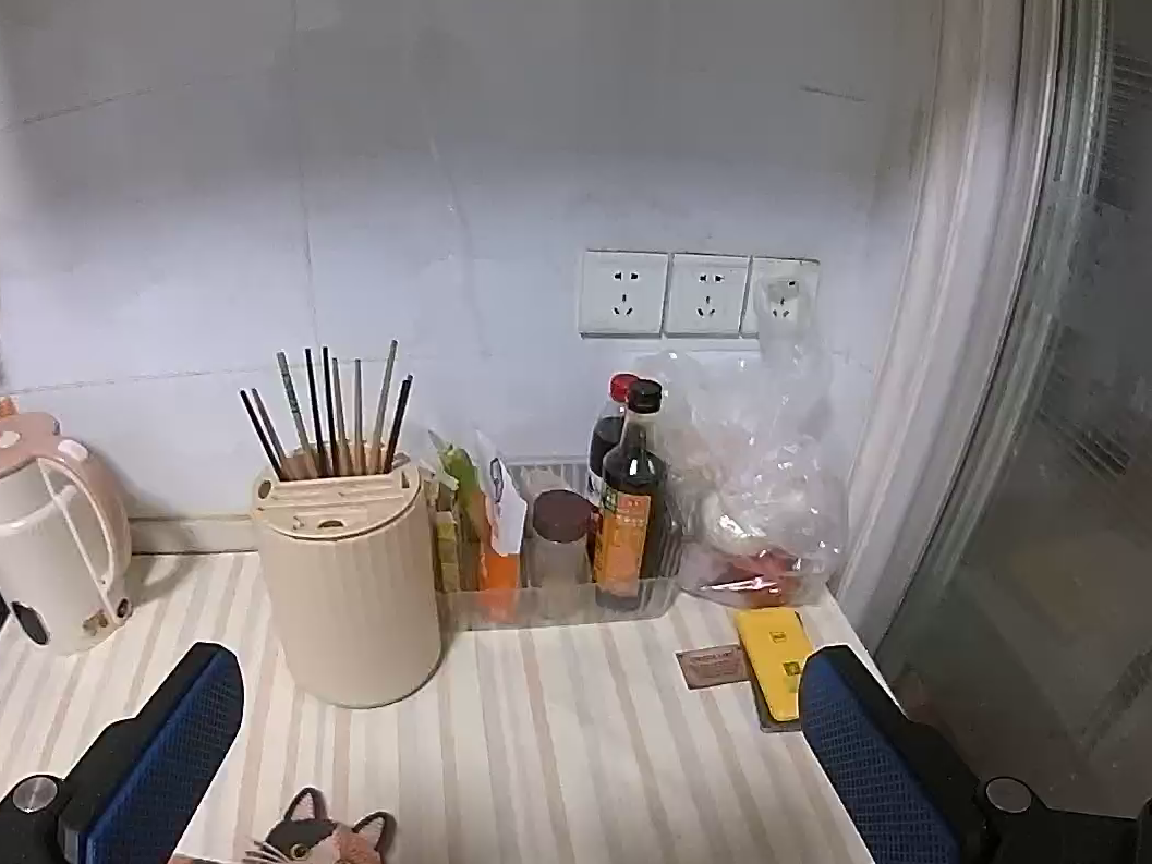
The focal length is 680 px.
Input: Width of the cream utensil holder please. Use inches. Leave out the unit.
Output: 5.5
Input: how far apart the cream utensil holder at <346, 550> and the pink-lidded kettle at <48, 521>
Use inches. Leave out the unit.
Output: 13.1
